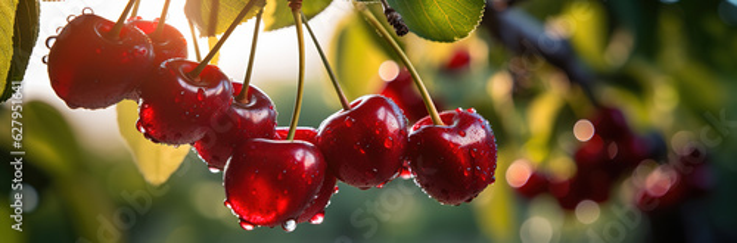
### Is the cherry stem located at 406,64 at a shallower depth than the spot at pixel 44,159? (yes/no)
yes

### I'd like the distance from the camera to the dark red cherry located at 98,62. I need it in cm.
23.2 centimetres or so.

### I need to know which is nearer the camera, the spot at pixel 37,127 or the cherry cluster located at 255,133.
Going with the cherry cluster located at 255,133.

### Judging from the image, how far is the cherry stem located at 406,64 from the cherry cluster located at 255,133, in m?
It comes to 0.042 metres.

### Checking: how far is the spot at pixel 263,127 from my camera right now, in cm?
Around 25.0 centimetres.

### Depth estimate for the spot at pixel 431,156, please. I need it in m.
Around 0.251 metres.

